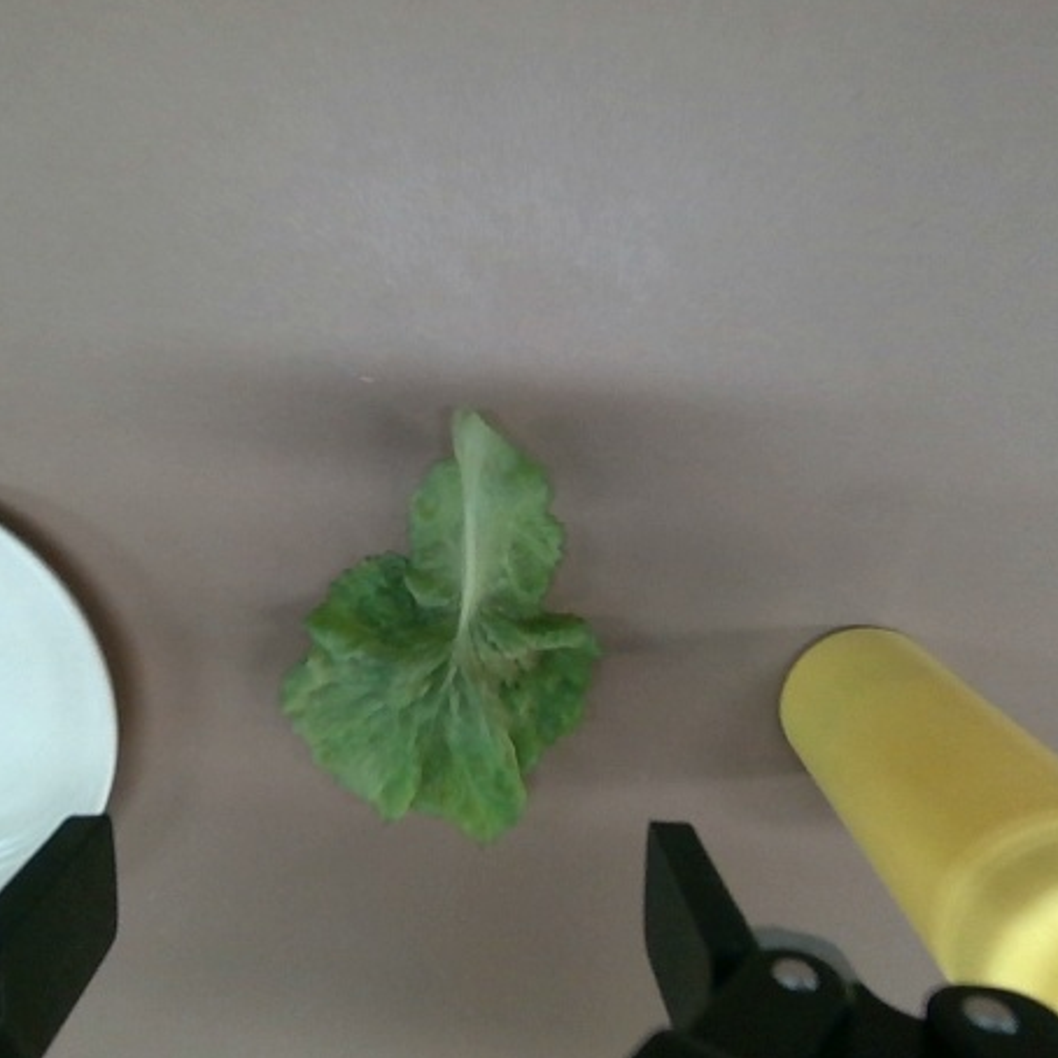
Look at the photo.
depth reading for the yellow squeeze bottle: 24.2 centimetres
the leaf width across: 11.1 centimetres
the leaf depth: 35.6 centimetres
